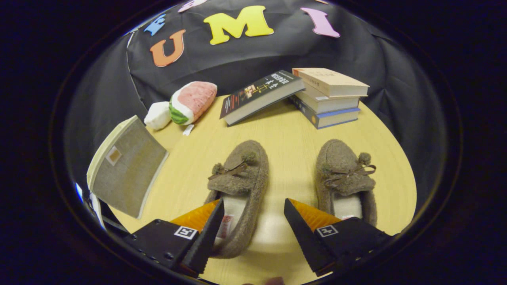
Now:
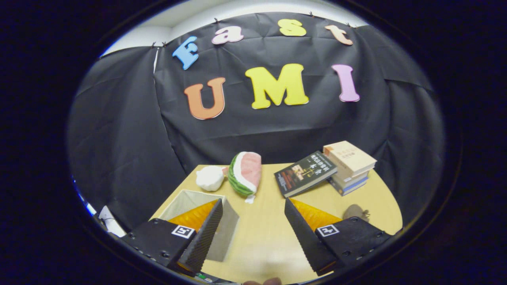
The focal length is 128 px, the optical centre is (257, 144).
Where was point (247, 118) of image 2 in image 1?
[206, 55]
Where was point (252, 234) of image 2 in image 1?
[171, 174]
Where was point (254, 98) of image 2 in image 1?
[212, 36]
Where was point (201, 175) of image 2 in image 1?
[150, 113]
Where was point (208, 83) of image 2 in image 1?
[170, 37]
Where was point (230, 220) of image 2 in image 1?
[148, 151]
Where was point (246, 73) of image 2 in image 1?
[205, 20]
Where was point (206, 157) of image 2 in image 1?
hidden
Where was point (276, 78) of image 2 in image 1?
[235, 17]
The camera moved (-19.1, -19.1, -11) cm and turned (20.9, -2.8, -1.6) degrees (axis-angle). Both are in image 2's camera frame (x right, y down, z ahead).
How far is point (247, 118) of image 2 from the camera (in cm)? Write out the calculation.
In image 1: (206, 55)
Lens distortion: too large to triangulate
Depth by eye ≈ 79.8 cm
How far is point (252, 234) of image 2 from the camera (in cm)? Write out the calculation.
In image 1: (171, 174)
Lens distortion: too large to triangulate
Depth by eye ≈ 33.3 cm
